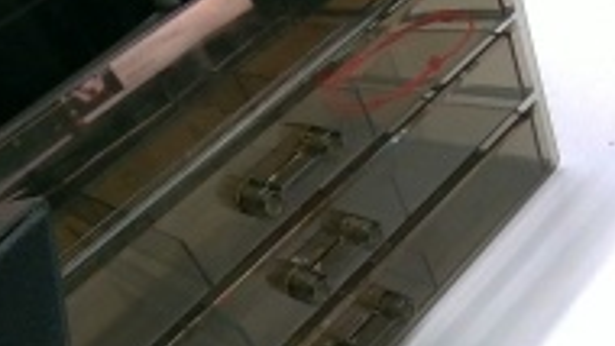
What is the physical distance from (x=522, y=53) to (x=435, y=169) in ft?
0.192

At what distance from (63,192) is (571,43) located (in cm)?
26.5

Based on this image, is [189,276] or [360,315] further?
[360,315]

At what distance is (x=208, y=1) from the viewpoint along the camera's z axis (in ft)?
1.060

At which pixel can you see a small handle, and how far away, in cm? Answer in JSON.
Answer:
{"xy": [286, 169], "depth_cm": 20.4}

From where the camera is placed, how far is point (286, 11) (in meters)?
0.335

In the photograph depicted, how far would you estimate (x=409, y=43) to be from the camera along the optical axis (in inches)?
9.02

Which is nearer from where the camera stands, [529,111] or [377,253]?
[377,253]

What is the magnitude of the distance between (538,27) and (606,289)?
213 millimetres

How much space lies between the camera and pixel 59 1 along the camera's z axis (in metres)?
1.737

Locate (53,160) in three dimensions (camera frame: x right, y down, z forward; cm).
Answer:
(-10.0, -0.5, 28.1)

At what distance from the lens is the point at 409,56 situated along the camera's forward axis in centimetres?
23.0

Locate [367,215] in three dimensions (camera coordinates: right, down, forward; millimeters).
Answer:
(20, 14, 229)

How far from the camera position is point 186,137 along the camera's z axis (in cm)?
30.8

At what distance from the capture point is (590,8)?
0.400 metres

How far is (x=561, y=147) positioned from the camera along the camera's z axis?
307 mm

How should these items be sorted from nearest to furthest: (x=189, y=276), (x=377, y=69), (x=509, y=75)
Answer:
(x=189, y=276), (x=377, y=69), (x=509, y=75)

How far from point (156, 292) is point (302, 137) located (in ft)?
0.201
